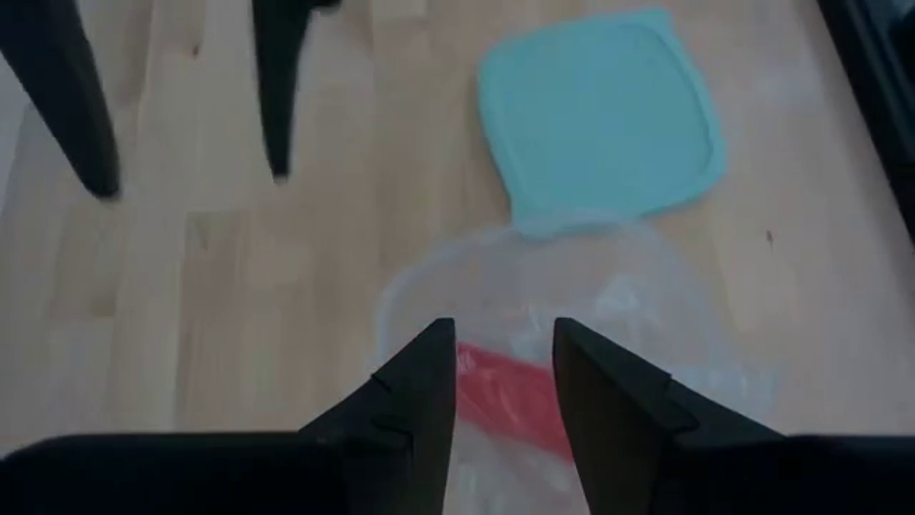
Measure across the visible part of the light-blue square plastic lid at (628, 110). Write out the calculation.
Actual size ≈ 16.5 cm
Endpoints: (492, 154), (704, 86)
Apparent size = sqrt((704 - 492)^2 + (154 - 86)^2) = 223 px
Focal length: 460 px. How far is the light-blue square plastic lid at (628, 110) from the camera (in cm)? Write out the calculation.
Depth = focal length * actual size / apparent size = 460 * 16.5 / 223 = 34.0 cm
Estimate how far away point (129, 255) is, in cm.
31.0
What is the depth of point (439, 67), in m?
0.35
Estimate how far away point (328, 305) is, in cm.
29.8
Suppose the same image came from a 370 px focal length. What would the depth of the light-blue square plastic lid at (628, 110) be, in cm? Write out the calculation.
Depth = focal length * actual size / apparent size = 370 * 16.5 / 223 = 27.4 cm
